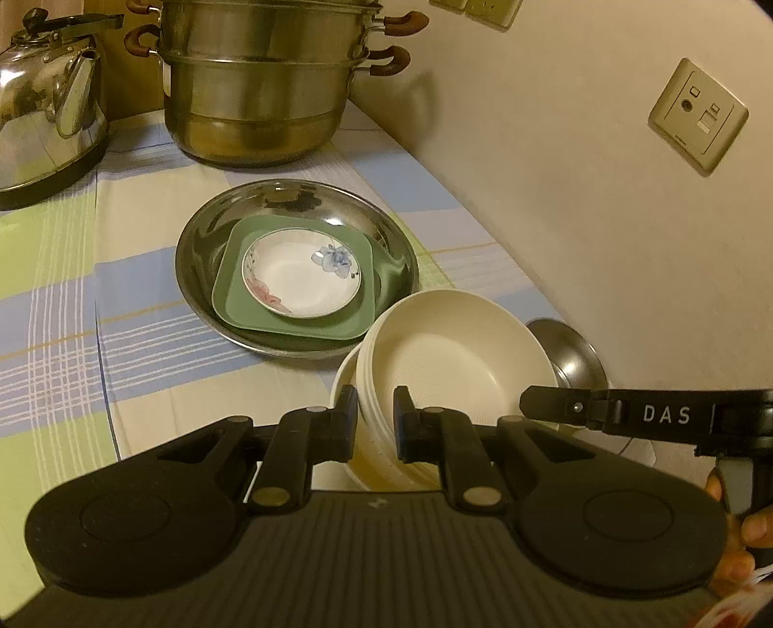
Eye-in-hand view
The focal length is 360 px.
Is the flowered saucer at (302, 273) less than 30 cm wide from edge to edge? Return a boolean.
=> true
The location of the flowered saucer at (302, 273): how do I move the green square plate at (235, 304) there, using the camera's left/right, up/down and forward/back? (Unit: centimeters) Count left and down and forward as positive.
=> -5.0, -2.8, 4.0
